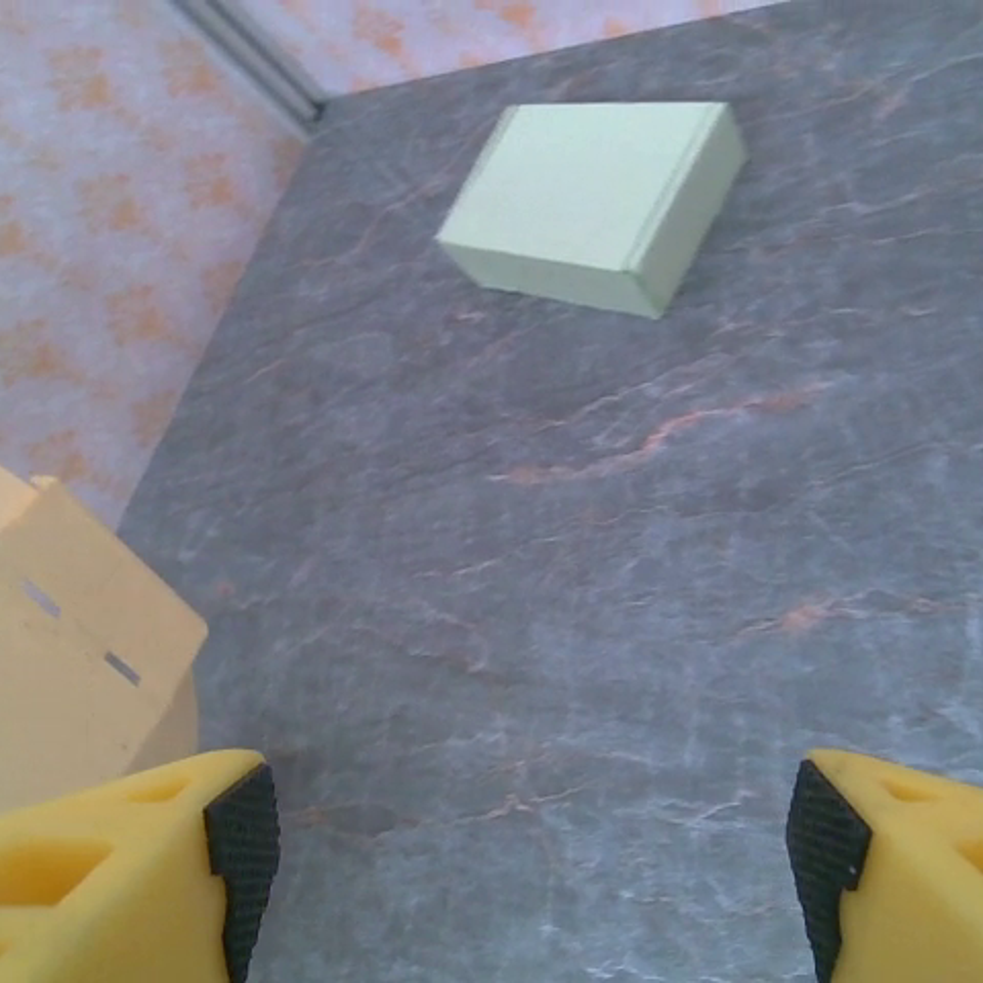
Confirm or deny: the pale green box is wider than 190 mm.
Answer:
no
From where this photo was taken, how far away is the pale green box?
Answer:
419 mm
